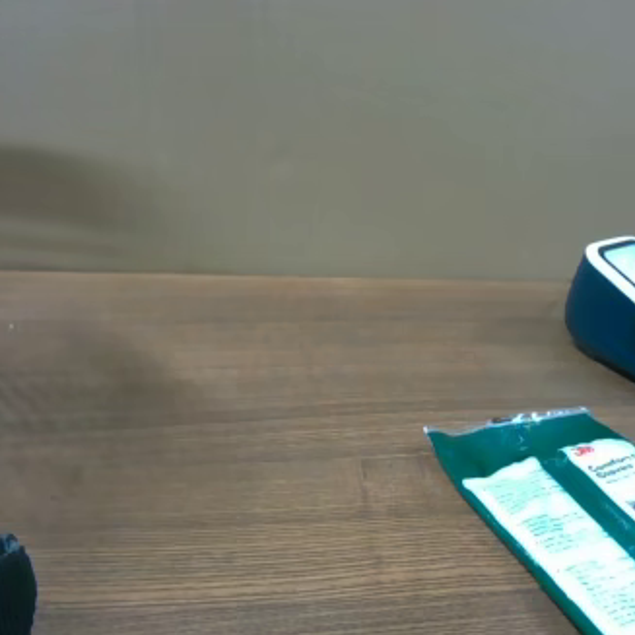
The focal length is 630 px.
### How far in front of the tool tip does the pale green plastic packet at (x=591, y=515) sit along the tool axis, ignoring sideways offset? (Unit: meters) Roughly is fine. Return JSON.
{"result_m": 0.20}

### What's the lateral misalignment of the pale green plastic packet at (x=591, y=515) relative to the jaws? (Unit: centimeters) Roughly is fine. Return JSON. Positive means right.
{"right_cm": 13}

